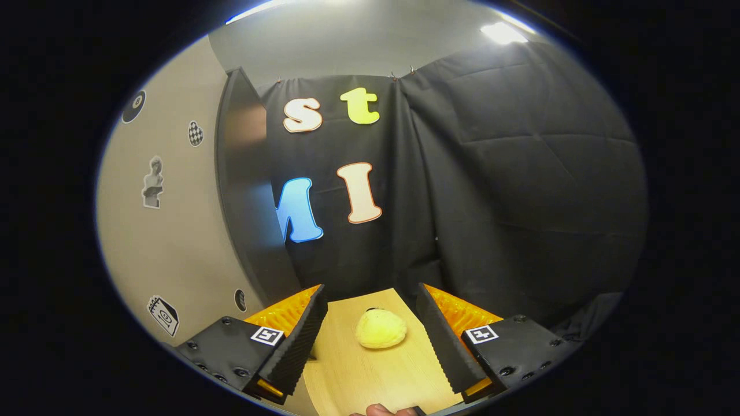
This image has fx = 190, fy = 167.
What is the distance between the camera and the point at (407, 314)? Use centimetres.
Roughly 64.9 cm
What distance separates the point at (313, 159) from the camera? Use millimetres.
Roughly 795 mm
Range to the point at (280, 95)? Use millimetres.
Roughly 682 mm
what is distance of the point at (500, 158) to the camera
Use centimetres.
Roughly 54.0 cm
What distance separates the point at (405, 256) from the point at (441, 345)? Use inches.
Roughly 34.4 in
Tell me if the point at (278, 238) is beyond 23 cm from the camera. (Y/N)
Y
